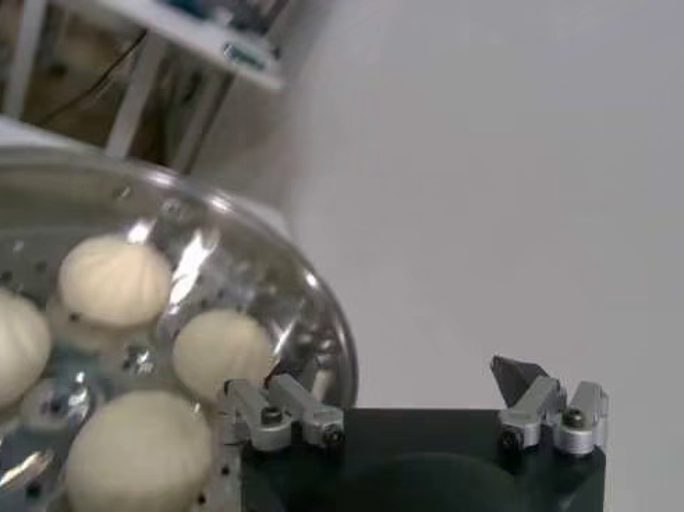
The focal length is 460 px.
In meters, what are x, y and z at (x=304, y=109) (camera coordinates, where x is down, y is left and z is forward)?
(-0.328, 0.081, 1.049)

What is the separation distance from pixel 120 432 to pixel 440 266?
1.328 ft

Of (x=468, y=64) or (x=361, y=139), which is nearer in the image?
(x=468, y=64)

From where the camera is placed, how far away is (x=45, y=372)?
0.298 metres

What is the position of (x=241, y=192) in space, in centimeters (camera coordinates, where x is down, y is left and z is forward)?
(-16.4, 25.7, 123.3)

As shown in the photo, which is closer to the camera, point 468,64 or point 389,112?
point 468,64

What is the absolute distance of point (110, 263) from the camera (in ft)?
1.156

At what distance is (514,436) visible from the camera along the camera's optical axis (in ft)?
0.469

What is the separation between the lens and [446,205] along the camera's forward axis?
0.587 meters

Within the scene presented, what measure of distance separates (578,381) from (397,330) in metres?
0.260

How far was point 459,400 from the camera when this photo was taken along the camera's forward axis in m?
0.489

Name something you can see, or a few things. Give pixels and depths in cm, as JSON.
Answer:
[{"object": "baozi", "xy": [113, 280], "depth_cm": 34.8}]

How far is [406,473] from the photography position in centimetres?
12.9

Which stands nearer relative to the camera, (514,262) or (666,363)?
(666,363)

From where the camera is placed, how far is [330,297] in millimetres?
399

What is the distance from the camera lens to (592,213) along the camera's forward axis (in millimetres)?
411

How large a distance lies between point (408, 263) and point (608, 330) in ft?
0.946

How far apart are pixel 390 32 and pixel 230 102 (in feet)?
2.704
